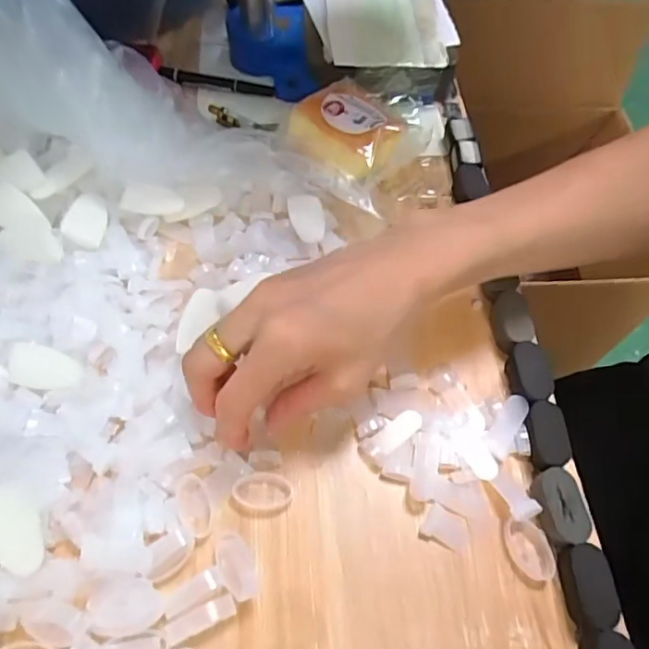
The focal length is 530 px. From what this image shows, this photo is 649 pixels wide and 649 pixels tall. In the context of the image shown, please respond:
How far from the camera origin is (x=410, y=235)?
27.9cm

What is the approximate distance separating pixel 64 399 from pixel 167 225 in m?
0.140

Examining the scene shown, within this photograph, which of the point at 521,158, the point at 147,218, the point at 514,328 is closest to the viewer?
the point at 514,328

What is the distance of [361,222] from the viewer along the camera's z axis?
15.27 inches

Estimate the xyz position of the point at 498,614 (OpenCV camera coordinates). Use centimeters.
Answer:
(8.8, 14.6, 26.7)

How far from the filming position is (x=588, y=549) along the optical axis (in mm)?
267

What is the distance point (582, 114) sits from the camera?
0.930m

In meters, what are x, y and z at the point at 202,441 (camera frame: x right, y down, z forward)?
(-0.069, 0.066, 0.299)

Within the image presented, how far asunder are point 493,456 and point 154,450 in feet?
0.622

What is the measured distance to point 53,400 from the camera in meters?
0.301

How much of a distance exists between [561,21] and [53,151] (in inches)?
31.16

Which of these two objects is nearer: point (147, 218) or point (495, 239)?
point (495, 239)

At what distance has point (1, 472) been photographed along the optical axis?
0.276 m

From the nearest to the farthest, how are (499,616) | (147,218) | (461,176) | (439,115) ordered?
(499,616) → (147,218) → (461,176) → (439,115)

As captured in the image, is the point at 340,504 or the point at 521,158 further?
the point at 521,158

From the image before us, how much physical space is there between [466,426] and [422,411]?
0.027m

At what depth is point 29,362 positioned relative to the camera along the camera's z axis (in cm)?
30.2

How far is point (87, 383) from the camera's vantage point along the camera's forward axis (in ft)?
1.000

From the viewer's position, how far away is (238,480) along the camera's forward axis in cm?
28.9

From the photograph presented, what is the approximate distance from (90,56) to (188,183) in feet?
0.306

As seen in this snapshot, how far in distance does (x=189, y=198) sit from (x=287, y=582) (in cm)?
25.6

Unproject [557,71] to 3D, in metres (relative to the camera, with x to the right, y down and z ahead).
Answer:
(0.404, -0.437, 0.916)

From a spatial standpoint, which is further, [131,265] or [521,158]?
[521,158]
